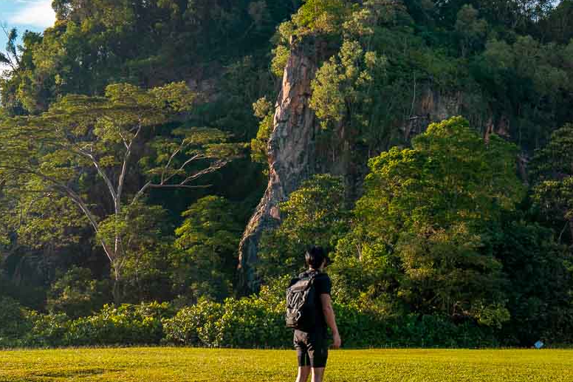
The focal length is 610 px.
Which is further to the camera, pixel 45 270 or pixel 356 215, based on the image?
pixel 45 270

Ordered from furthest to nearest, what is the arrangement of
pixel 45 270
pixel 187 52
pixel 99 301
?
pixel 187 52 > pixel 45 270 > pixel 99 301

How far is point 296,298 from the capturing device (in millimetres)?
6305

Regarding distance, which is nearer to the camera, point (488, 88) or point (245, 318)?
point (245, 318)

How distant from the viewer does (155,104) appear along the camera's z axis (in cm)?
3215

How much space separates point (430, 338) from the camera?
20372 mm

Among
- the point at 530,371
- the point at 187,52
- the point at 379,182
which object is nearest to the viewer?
the point at 530,371

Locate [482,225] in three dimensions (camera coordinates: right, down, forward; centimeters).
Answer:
(764, 135, 2332)

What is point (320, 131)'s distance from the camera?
33.2 m

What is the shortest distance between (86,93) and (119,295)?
21.7 metres

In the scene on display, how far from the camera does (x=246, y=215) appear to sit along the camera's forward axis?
121ft

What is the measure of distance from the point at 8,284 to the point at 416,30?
93.9ft

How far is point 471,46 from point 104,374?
36.6 m

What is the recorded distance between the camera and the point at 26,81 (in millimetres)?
49290

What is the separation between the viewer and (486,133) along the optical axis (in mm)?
35316

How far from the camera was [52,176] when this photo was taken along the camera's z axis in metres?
32.4

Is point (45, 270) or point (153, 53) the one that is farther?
point (153, 53)

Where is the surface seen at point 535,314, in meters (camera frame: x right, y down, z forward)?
(9.48, 4.69, 22.78)

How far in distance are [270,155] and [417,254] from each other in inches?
554

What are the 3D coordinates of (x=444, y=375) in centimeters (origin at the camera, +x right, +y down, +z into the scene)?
(266, 309, 1021)

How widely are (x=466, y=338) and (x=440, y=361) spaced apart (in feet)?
30.0

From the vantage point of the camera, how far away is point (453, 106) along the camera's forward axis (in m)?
33.9

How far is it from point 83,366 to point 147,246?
20.7 meters
